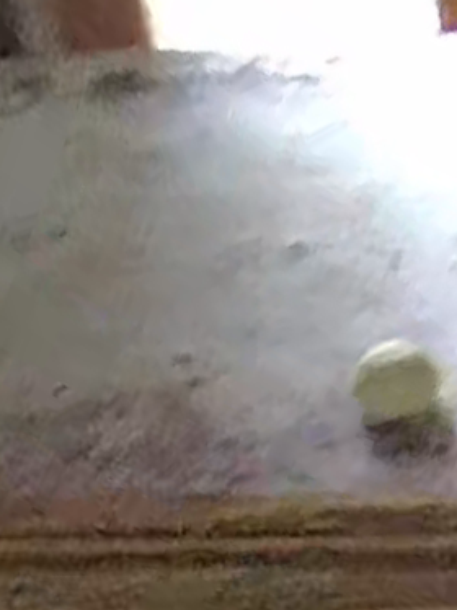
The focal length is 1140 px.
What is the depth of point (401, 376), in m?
0.43
